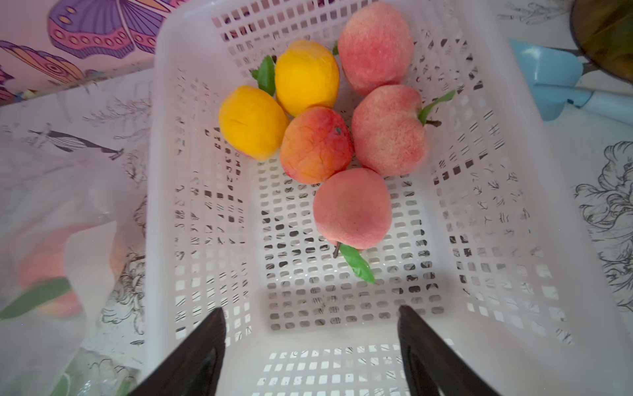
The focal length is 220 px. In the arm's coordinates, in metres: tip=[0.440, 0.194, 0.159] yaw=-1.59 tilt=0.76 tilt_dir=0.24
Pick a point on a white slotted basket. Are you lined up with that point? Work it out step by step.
White slotted basket: at (154, 179)
Going straight down, the gripper lands at: (344, 285)
Gap right in the image: about -0.141 m
Gap up in the image: about 0.081 m
Image right, in the arm's axes = (cos(yaw), sin(yaw)) = (cos(-1.59), sin(-1.59)) = (-0.019, -1.000)
Image up, in the arm's axes = (-sin(yaw), cos(yaw)) = (1.000, -0.019)
Move = gap right * image right + gap up * image up = -0.141 * (-0.019, -1.000) + 0.081 * (1.000, -0.019) = (0.084, 0.139) m
New position = tip + move = (0.440, 0.194) + (0.084, 0.139) = (0.524, 0.333) m
Length of the move = sqrt(0.084^2 + 0.139^2) = 0.162 m
Lined up (within 0.02 m)? 0.162 >= 0.02, so no
